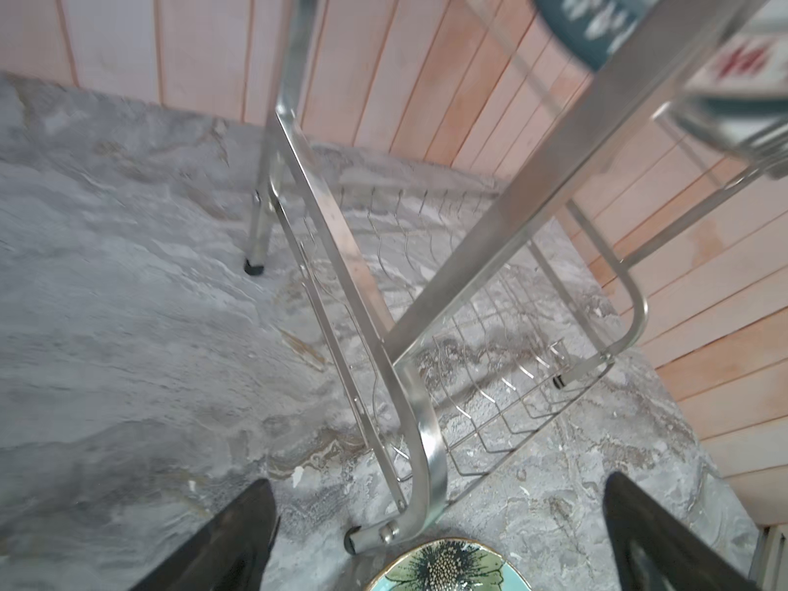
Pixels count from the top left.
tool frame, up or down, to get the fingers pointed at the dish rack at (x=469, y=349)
down

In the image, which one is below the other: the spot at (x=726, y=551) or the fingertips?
the spot at (x=726, y=551)

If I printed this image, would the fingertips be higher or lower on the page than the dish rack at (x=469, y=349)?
lower

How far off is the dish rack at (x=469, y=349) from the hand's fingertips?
approximately 0.289 m

